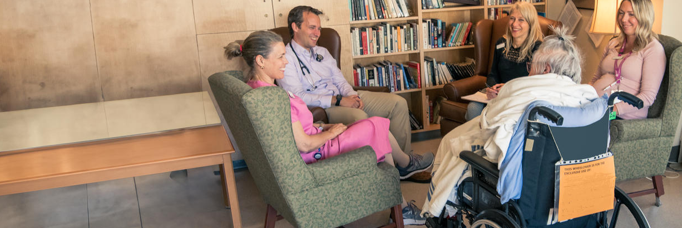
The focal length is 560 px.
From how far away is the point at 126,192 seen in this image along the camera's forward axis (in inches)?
160

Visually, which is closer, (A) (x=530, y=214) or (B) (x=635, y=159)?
(A) (x=530, y=214)

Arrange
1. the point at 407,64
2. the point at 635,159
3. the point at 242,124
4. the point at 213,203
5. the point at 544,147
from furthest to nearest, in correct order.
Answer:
the point at 407,64
the point at 213,203
the point at 635,159
the point at 242,124
the point at 544,147

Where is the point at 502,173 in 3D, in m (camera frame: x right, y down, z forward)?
(0.60, 0.22, 2.09)

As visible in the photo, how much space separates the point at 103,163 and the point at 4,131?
3.21 feet

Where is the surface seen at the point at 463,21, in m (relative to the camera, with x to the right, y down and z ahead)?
(1.12, -0.84, 5.11)

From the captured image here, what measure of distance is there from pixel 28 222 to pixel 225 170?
1.57 metres

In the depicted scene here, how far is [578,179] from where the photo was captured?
205 centimetres

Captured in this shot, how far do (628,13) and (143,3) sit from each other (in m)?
3.19

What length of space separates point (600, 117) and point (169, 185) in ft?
10.1

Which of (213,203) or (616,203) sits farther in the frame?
(213,203)

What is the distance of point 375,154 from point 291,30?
161cm

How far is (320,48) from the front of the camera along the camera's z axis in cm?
408

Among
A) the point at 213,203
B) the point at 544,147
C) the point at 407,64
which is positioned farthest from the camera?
the point at 407,64

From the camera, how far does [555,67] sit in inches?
92.9

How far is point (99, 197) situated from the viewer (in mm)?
3982

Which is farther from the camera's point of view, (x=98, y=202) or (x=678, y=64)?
(x=98, y=202)

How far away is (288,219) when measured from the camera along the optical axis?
2626 mm

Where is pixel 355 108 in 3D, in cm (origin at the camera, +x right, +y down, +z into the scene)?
(10, -3, 386)

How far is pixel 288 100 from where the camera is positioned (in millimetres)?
2348

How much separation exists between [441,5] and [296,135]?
2.62 m

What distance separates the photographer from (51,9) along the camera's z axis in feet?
13.0

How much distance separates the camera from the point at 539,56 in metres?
2.40
